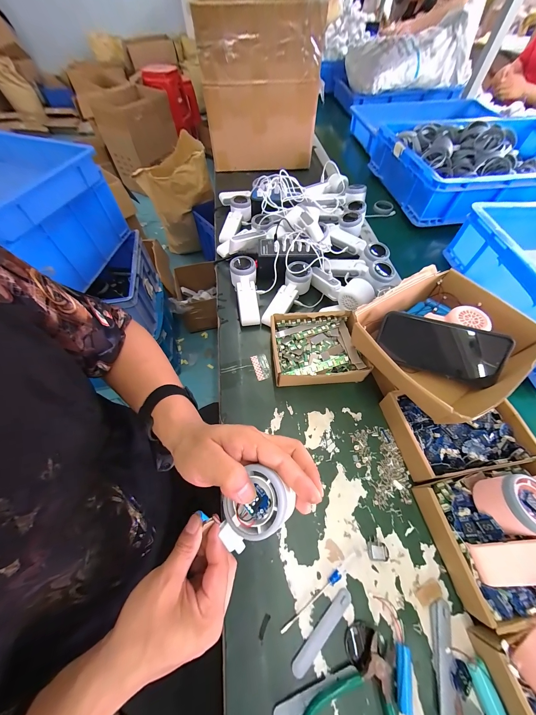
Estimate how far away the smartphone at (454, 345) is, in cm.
37.4
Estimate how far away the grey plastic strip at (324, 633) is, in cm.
27.8
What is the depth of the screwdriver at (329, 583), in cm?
29.5
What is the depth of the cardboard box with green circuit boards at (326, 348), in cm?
44.9
